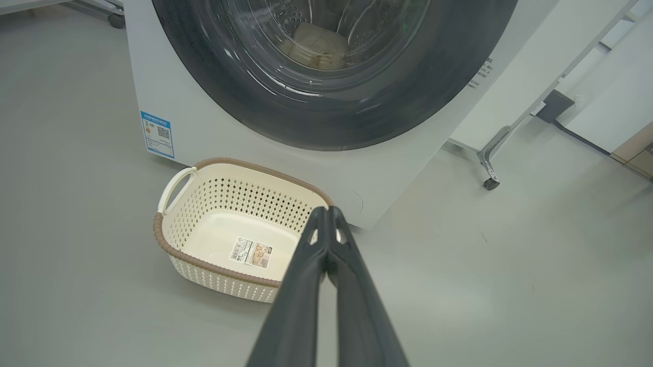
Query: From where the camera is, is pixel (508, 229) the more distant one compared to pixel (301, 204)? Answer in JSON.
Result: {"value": true}
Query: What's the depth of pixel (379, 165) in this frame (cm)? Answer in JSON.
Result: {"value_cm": 50.6}
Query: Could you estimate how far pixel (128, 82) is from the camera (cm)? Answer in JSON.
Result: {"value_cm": 79.2}
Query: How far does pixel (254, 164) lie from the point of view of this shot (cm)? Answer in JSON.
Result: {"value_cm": 51.1}
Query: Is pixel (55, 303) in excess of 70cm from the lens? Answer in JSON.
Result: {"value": false}
